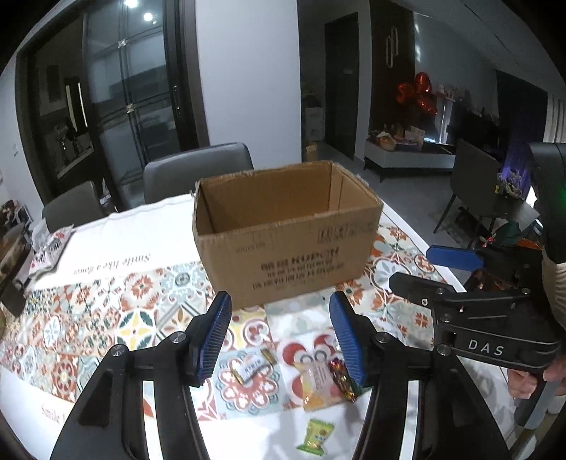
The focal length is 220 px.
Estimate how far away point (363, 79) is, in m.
1.876
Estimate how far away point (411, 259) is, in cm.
37.1
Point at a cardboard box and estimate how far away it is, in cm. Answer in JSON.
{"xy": [292, 230], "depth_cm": 23.3}
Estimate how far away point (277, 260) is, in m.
0.258
